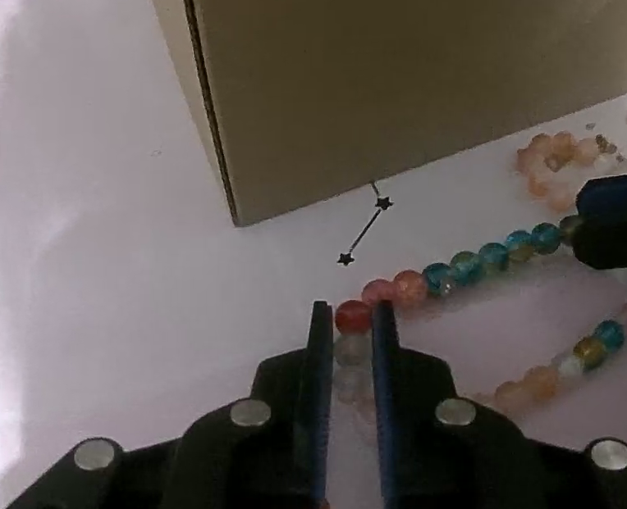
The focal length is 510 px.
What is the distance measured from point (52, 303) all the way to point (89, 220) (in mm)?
34

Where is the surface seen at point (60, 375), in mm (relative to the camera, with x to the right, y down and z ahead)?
(-74, 37, 133)

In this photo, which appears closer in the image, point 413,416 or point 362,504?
point 413,416

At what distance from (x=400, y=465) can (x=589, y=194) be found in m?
0.103

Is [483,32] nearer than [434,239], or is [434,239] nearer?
[483,32]

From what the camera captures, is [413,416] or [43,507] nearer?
[43,507]

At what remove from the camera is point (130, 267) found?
6.04 inches

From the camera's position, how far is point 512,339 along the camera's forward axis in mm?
134

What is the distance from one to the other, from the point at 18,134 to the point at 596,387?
242mm

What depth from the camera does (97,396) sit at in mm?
129

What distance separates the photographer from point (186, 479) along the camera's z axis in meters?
0.069

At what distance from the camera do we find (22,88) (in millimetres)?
216

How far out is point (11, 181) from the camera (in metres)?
0.178

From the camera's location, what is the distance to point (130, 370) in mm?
134

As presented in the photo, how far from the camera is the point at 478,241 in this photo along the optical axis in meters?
0.155

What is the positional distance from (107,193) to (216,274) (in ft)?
0.189

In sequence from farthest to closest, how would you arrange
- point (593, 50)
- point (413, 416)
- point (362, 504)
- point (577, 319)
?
point (593, 50), point (577, 319), point (362, 504), point (413, 416)

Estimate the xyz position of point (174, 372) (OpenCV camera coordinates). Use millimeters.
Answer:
(-38, 33, 133)

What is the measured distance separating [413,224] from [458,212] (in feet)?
0.054

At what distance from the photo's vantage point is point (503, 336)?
13.5 cm

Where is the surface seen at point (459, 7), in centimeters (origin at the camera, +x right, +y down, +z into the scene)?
(3.9, -6.6, 12.0)

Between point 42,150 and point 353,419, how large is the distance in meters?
0.163

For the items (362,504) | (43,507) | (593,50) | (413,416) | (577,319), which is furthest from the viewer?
(593,50)
